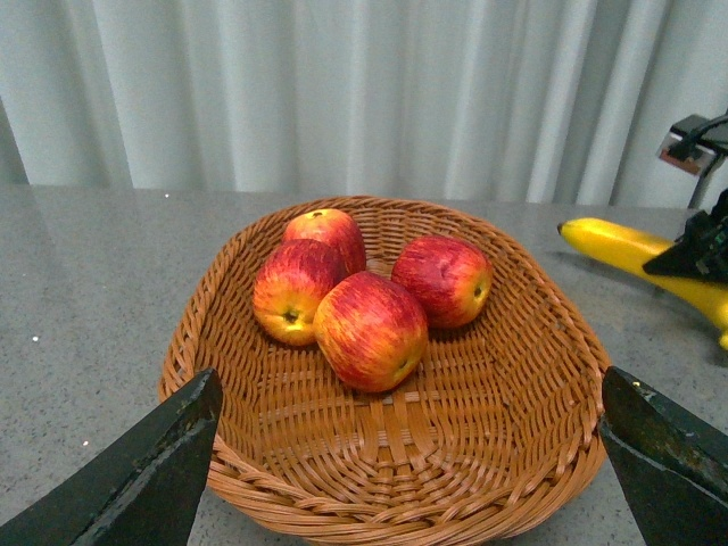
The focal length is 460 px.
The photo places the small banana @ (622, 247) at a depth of 41 cm.
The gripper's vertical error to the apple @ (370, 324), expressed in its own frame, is 8 cm down.
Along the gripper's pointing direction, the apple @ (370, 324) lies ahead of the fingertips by 13 cm.
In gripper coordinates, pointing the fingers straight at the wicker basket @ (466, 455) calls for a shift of 5 cm to the right and 14 cm down.
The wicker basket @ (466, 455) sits 17 cm from the gripper's fingertips.
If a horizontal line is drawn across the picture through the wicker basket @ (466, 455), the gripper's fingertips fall above it.
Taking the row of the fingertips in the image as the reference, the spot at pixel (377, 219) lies above it.
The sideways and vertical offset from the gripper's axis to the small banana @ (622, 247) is 23 cm to the right and 11 cm down.
